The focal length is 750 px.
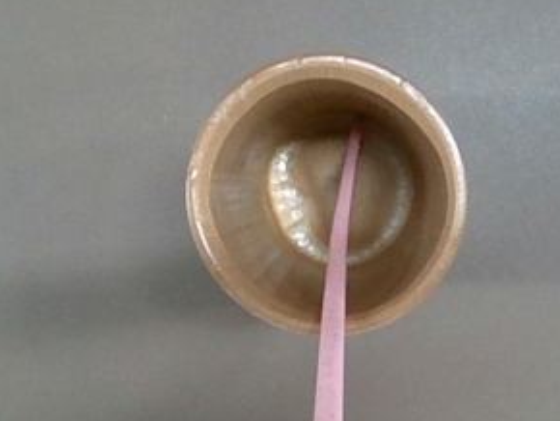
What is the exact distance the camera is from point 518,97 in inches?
13.12

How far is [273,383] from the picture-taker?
13.89 inches

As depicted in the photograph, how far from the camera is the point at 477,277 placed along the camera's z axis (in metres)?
0.339

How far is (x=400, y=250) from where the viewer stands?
297mm

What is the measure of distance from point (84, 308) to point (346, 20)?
0.181 metres

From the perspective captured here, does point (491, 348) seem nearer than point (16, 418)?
Yes

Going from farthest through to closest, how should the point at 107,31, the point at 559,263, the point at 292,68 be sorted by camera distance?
the point at 107,31 → the point at 559,263 → the point at 292,68

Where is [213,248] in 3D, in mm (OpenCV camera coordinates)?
(-19, 12, 227)

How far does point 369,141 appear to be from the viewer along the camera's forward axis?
333mm

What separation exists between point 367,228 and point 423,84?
0.071 m

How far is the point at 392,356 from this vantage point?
1.133ft

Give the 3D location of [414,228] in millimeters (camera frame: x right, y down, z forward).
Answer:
(53, 7, 290)

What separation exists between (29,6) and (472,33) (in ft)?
0.658

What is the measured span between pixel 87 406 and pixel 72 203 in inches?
3.81

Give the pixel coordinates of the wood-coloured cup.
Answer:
(327, 196)

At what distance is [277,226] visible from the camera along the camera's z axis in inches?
13.17

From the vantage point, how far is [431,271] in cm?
21.6

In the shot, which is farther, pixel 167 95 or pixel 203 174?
pixel 167 95
